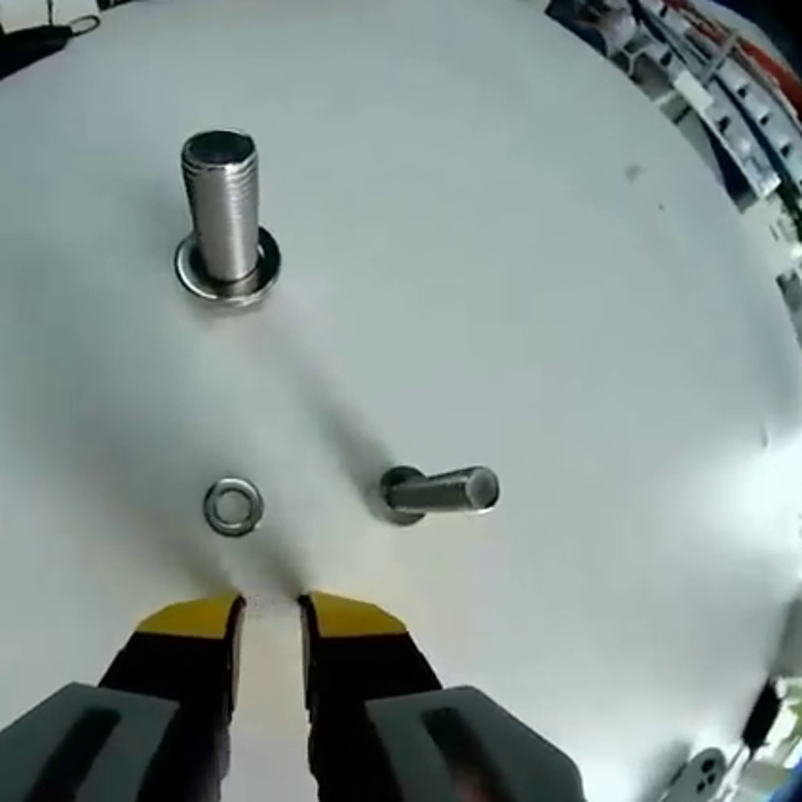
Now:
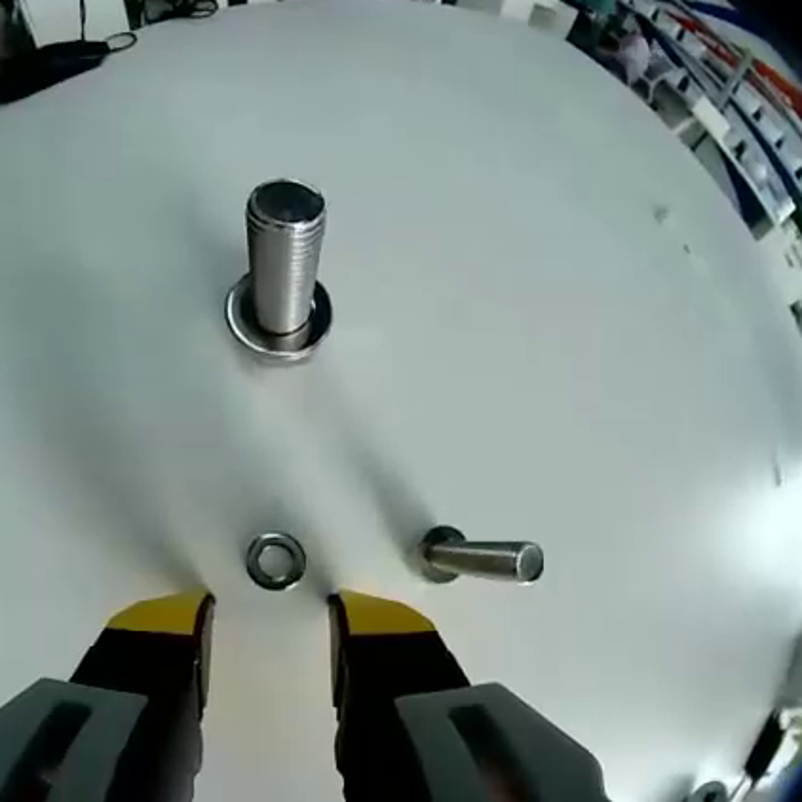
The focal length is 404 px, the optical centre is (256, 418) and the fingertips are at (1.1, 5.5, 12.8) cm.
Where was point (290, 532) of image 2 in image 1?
[248, 478]
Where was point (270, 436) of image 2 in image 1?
[226, 383]
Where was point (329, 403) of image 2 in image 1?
[283, 348]
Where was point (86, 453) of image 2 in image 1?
[52, 417]
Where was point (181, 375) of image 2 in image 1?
[137, 330]
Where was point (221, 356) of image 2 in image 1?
[174, 308]
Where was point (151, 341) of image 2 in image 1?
[108, 301]
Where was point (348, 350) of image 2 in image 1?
[301, 296]
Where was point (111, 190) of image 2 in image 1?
[71, 166]
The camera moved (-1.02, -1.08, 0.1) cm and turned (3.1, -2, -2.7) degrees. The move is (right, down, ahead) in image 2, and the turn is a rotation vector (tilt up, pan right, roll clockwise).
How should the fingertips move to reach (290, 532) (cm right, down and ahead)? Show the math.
Match in image 1: (248, 478)
Lens distortion: too large to triangulate
Estimated depth: about 12.5 cm
Right of the camera = (x - centre x) * depth / focal length = (290 - 256) * 12.5 / 404 = 1.1 cm
Down from the camera = (y - centre y) * depth / focal length = (532 - 418) * 12.5 / 404 = 3.5 cm
Offset = (right, down, depth) - fingertips = (1.1, 3.5, 12.5) - (1.1, 5.5, 12.8) = (0.0, -2.0, -0.3) cm
Would closing now pinch that exact spot? no
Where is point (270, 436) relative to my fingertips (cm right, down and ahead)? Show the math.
Match in image 1: (226, 383)
Lens distortion: small
With the camera's turn undone = (226, 383) rotated by (-3.1, 2, 2.7) degrees = (241, 404)
Parallax in y = 404 - 436 = -32 px
Pixels from centre = 404 - 418 = -14 px
Depth = (focal length * move down - pixels from centre * move ahead) / parallax = (404 * (-1.08) - (-14) * 0.1) / (-32) = (-436.32 - (-1.4)) / (-32) = -434.92 / (-32) = 13.6 cm
Right of the camera = (x - centre x) * depth / focal length = (270 - 256) * 13.6 / 404 = 0.5 cm
Down from the camera = (y - centre y) * depth / focal length = (436 - 418) * 13.6 / 404 = 0.6 cm
Offset = (right, down, depth) - fingertips = (0.5, 0.6, 13.6) - (1.1, 5.5, 12.8) = (-0.6, -4.9, 0.8) cm
Would closing now pinch that exact spot? no
